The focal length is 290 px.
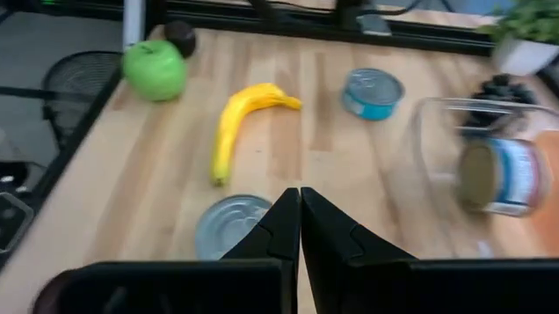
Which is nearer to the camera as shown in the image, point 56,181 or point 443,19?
point 56,181

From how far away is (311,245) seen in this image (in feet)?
0.28

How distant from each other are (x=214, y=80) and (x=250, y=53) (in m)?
0.10

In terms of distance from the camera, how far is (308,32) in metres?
0.54

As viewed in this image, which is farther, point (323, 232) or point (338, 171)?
point (338, 171)

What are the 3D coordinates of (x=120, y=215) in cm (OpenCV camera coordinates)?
(-16.6, 6.1, 29.7)

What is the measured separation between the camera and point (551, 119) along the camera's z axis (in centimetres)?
45.7

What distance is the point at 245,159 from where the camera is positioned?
1.166 feet

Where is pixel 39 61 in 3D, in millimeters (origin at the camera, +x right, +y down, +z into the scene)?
(-1498, -597, 1751)

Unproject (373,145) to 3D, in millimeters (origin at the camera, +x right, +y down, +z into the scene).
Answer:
(127, -16, 389)

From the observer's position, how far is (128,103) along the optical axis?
0.40 metres

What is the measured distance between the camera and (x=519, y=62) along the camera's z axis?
0.51 m

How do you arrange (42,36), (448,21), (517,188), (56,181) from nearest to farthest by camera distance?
(517,188) < (56,181) < (448,21) < (42,36)

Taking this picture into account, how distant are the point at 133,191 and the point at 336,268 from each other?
0.31m

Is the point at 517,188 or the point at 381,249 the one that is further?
the point at 517,188

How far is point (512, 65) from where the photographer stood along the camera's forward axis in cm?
51.1

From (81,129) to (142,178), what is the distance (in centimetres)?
12.1

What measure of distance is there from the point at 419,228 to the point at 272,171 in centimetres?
17.8

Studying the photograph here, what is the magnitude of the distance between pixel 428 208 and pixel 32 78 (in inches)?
84.45

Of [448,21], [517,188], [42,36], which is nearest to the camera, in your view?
[517,188]

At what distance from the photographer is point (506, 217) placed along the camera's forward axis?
0.33 m

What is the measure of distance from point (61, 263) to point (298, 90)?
36.2 centimetres

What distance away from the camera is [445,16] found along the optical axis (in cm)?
66.2
